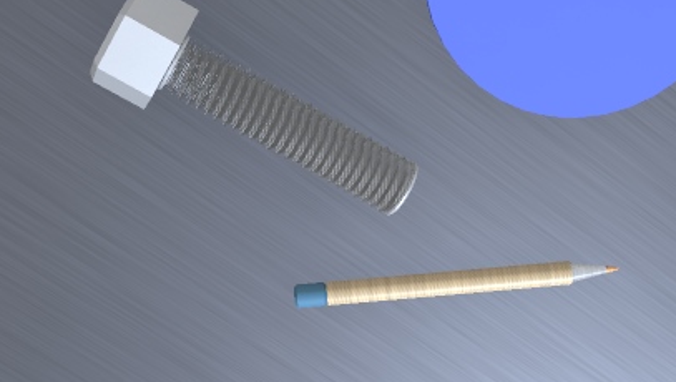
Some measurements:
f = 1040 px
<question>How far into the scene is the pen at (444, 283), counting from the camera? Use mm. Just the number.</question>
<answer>358</answer>
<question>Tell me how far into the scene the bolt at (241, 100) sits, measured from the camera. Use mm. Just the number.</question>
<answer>320</answer>
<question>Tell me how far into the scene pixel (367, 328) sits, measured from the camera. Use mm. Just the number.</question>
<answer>371</answer>
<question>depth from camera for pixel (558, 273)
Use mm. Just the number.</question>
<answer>359</answer>
